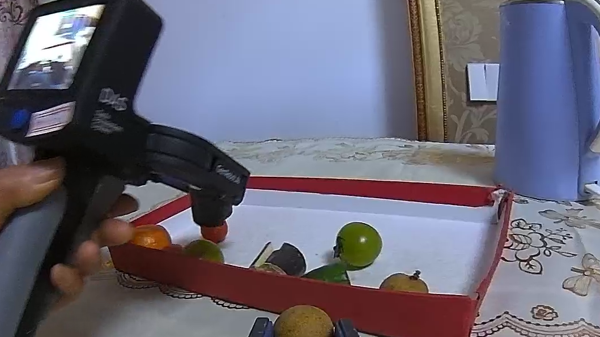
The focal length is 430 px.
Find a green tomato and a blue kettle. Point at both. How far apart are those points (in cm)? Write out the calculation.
Green tomato: at (359, 244), depth ≈ 31.7 cm
Blue kettle: at (557, 122), depth ≈ 39.3 cm
Gap across the image ≈ 26.9 cm
Depth gap = 39.3 − 31.7 = 7.6 cm
Total distance = √(gap across the image² + depth gap²) = √(26.9² + 7.6²) = 28.0 cm
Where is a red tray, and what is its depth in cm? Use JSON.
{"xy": [432, 319], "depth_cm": 22.2}
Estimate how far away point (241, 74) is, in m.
1.144
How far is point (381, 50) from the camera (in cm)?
103.6
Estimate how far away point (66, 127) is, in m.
0.155
